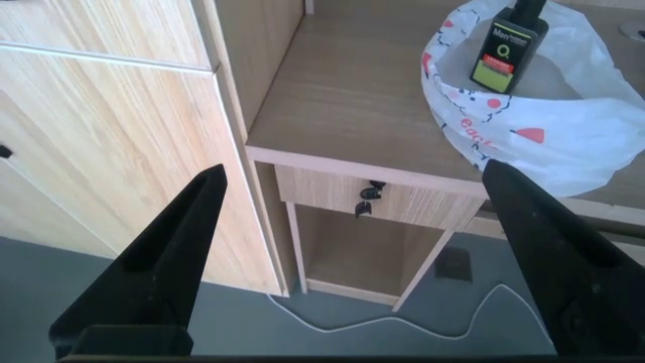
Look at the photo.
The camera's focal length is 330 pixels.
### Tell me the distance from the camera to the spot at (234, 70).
14.3 inches

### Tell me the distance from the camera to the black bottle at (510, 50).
17.3 inches

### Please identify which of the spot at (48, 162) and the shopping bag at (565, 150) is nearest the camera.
the shopping bag at (565, 150)

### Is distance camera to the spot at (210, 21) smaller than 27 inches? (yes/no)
yes

